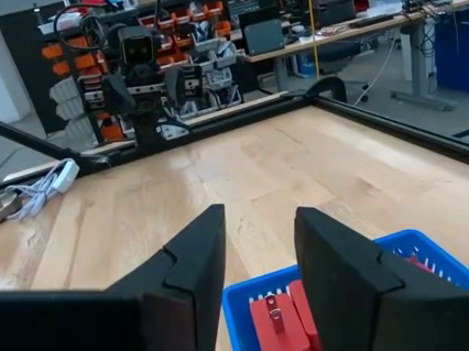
[request] Sideways move to line up with the blue tray at (406, 242), please. (Unit: inches)
[reply] right 4.8
[request] In the wrist-mounted camera's frame, is an up or a down shift needed to point at the blue tray at (406, 242)?
[reply] down
[request] Give me the depth of the blue tray at (406, 242). (Unit: inches) Number only.
[reply] 10.0
